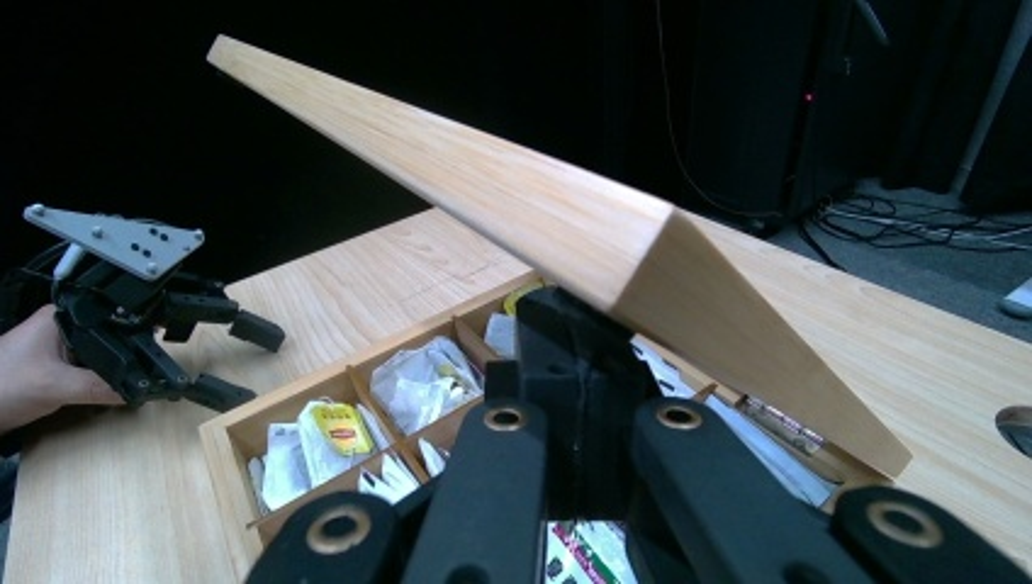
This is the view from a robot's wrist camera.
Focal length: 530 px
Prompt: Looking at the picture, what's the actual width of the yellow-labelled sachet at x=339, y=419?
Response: Something like 2.1 centimeters.

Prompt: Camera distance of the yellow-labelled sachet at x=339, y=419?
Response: Looks like 27.9 centimeters.

